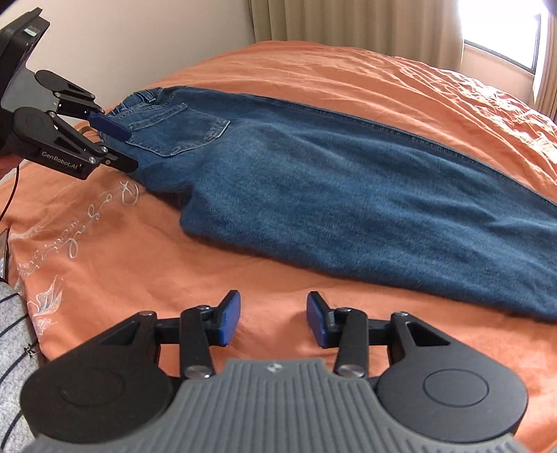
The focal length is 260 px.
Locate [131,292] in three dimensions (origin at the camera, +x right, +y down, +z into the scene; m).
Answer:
(-0.109, 0.043, 0.169)

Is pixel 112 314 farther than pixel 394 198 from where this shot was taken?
No

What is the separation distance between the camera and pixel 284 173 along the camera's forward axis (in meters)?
0.25

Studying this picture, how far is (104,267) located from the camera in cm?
18.8

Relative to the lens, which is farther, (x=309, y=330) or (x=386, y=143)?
(x=386, y=143)

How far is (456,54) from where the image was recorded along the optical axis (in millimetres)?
957

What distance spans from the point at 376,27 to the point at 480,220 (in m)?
1.54

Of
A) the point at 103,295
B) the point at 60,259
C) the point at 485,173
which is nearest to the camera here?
the point at 103,295

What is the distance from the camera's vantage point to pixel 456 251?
0.18 metres

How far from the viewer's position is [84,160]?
148 mm

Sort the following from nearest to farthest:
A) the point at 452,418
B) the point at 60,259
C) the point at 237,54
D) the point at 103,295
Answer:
the point at 452,418 → the point at 103,295 → the point at 60,259 → the point at 237,54

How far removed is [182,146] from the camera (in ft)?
0.96

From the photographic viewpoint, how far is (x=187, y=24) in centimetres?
99.7

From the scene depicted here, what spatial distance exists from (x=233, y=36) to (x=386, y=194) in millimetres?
1731

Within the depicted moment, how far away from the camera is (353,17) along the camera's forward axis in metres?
1.11

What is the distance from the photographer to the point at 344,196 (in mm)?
230

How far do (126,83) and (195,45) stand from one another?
19.62 inches

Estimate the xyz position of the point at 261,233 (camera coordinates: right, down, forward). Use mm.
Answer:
(-12, 0, 190)

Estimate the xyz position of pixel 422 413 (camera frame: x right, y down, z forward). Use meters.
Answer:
(0.030, 0.038, 0.039)

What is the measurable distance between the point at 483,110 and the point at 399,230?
1.817 ft

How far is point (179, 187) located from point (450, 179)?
0.979 ft

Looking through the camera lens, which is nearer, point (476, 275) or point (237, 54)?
point (476, 275)

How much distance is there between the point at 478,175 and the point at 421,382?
0.33 metres
